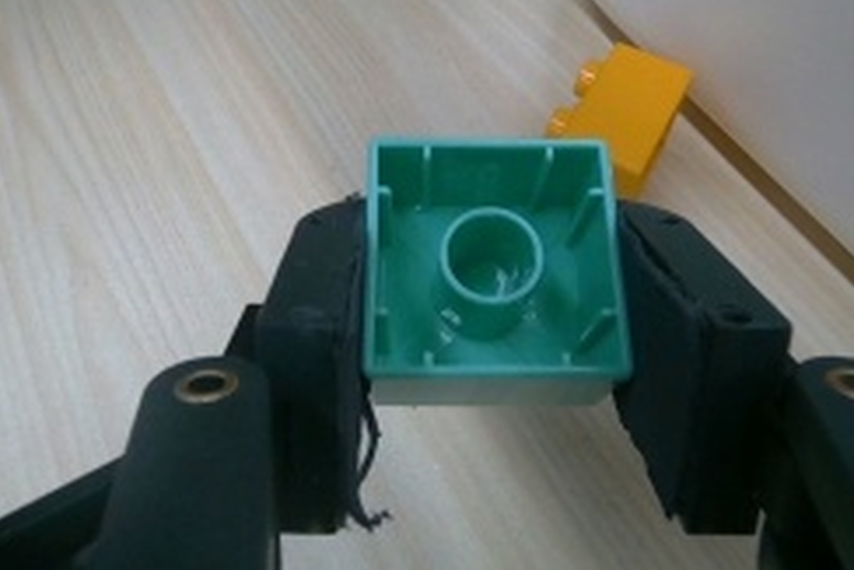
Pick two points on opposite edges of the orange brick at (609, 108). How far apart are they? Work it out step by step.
Real span ~ 2.2 cm
Edge pixels: (575, 92), (666, 137)
Span in the image = sqrt((666 - 575)**2 + (137 - 92)**2) = 102 px
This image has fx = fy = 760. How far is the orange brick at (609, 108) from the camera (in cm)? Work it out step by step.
Distance from the camera = focal length * real span / span in the image = 760 * 2.2 / 102 = 16.4 cm
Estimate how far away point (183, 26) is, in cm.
22.7
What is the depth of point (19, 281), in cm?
18.7
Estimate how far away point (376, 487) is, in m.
0.159
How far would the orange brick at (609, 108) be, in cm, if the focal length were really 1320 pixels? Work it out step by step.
Distance from the camera = focal length * real span / span in the image = 1320 * 2.2 / 102 = 28.5 cm
